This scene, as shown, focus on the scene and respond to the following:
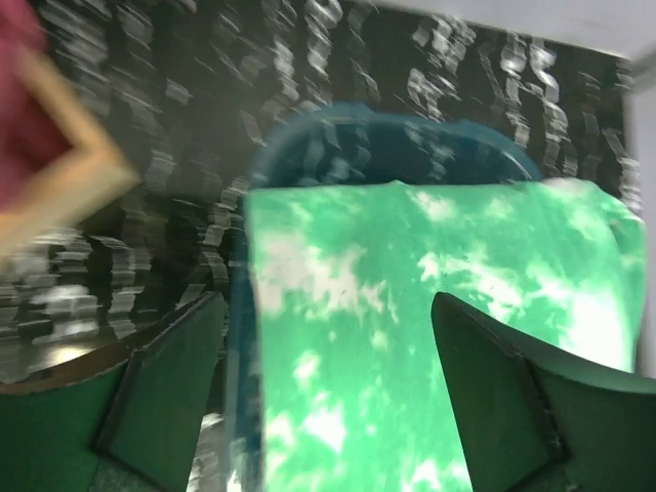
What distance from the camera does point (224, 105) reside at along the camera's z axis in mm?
368

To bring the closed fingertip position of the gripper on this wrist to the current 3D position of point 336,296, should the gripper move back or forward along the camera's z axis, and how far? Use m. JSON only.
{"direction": "forward", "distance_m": 0.070}

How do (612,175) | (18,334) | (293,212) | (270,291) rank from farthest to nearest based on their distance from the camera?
(612,175)
(18,334)
(293,212)
(270,291)

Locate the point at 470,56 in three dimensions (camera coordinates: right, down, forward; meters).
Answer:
(0.152, -0.212, 0.436)

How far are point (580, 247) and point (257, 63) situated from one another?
0.316m

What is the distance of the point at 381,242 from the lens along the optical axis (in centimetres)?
23.3

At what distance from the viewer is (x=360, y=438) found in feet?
0.729

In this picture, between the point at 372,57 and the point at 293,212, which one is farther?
the point at 372,57

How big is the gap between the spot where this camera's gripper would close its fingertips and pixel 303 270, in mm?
75

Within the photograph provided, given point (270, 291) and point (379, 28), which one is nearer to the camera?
point (270, 291)

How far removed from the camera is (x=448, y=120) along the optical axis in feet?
1.374

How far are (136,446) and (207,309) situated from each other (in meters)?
0.051

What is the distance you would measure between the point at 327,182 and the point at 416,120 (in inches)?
3.99

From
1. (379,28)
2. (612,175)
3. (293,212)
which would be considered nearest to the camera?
(293,212)

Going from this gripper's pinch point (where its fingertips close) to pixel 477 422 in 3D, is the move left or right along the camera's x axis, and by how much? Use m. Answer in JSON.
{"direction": "right", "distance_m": 0.040}

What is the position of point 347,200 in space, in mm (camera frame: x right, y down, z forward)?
(10, -31, 249)

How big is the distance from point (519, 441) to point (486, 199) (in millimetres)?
200

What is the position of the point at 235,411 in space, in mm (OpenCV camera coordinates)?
(-65, 108, 267)

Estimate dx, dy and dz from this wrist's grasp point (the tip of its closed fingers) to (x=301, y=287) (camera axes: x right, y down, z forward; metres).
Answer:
(-0.015, 0.001, 0.070)

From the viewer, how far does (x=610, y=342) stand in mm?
239

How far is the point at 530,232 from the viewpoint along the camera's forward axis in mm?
249

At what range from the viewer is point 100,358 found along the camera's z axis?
0.087 metres

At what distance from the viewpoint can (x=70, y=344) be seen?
12.39 inches

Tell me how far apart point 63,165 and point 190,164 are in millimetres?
97

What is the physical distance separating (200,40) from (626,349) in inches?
16.42

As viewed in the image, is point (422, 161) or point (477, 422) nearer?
point (477, 422)

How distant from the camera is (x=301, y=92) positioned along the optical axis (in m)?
0.387
